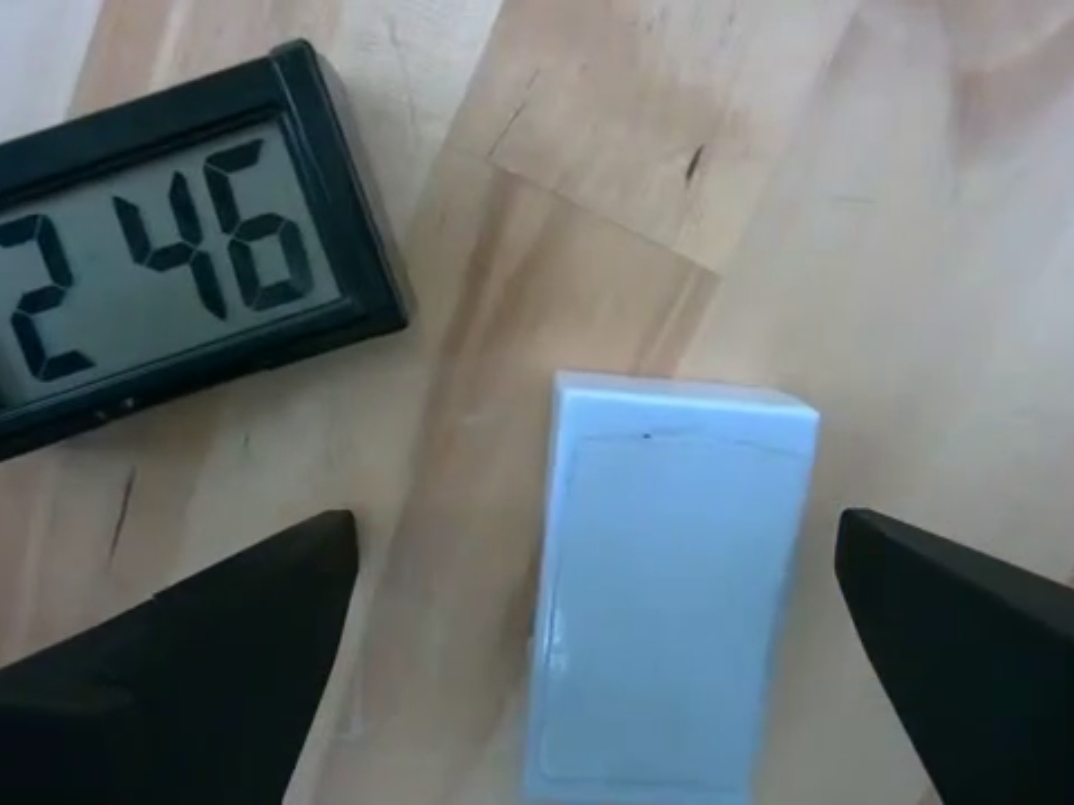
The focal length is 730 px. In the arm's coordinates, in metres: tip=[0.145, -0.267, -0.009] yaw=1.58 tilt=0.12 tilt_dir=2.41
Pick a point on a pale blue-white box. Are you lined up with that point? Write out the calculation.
Pale blue-white box: at (665, 584)
Spot straight below the gripper: (601, 536)
Error right in the picture ≈ 0.006 m
Error up in the picture ≈ 0.000 m
Picture right, in the arm's axes = (cos(yaw), sin(yaw)) = (cos(1.58), sin(1.58)) = (-0.009, 1.000)
Picture up, in the arm's axes = (-sin(yaw), cos(yaw)) = (-1.000, -0.009)
Move = error right × picture right + error up × picture up = 0.006 × (-0.009, 1.000) + 0.000 × (-1.000, -0.009) = (0.000, 0.006) m
Goal = tip + move = (0.145, -0.267) + (0.000, 0.006) = (0.145, -0.261) m
Length of the move = √(0.000² + 0.006²) = 0.006 m
Lined up (within 0.02 m)? 0.006 < 0.02, so yes
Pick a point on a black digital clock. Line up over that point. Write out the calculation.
Black digital clock: at (115, 253)
Spot straight below the gripper: (601, 536)
Error right in the picture ≈ -0.060 m
Error up in the picture ≈ 0.043 m
Picture right, in the arm's axes = (cos(yaw), sin(yaw)) = (cos(1.58), sin(1.58)) = (-0.009, 1.000)
Picture up, in the arm's axes = (-sin(yaw), cos(yaw)) = (-1.000, -0.009)
Move = error right × picture right + error up × picture up = -0.060 × (-0.009, 1.000) + 0.043 × (-1.000, -0.009) = (-0.042, -0.060) m
Goal = tip + move = (0.145, -0.267) + (-0.042, -0.060) = (0.103, -0.327) m
Length of the move = √((-0.042)² + (-0.060)²) = 0.073 m
Lined up before moving (within 0.02 m)? 0.073 ≥ 0.02, so no
